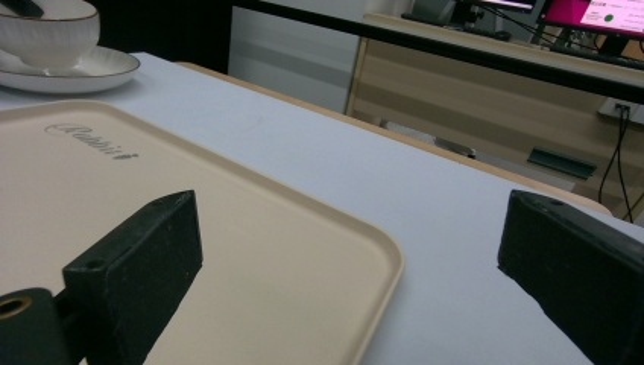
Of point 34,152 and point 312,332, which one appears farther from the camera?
point 34,152

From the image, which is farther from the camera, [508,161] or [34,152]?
[508,161]

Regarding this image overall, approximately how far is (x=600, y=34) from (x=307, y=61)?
3.889ft

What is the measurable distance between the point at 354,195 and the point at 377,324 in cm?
14.9

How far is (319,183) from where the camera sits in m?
0.315

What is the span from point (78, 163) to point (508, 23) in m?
1.865

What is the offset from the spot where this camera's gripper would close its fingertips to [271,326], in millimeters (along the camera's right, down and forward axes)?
(-35, 69, 60)

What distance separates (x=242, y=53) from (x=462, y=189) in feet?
5.028

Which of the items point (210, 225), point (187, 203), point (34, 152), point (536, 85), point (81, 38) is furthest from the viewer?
point (536, 85)

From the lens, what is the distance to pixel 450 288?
8.70 inches

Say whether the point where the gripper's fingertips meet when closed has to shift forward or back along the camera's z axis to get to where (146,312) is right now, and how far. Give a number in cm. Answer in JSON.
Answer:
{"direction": "back", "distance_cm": 4.6}

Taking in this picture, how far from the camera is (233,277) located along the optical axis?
197 millimetres

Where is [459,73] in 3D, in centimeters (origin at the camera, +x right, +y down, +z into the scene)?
(51.7, -40.5, 123.2)

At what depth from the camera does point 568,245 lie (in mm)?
73

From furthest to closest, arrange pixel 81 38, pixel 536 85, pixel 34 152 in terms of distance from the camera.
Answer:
pixel 536 85, pixel 81 38, pixel 34 152

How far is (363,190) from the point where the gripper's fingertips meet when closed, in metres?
0.207

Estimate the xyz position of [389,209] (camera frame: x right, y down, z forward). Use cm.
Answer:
(6.1, 2.4, 29.6)

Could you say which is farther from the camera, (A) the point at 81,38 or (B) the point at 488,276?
(A) the point at 81,38

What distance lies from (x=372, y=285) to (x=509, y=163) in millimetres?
1300

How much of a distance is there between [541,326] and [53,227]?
1.022ft

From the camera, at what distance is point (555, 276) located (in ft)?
0.254

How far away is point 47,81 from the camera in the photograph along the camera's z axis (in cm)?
36.2

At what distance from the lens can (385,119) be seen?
56.71 inches

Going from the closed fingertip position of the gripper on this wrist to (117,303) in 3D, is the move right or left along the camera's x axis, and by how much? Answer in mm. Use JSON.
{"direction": "left", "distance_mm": 45}

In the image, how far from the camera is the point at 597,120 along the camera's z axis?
1.098 metres

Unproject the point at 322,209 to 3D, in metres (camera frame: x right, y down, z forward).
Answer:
(0.001, 0.021, 0.262)

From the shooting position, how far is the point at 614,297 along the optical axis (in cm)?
6.4
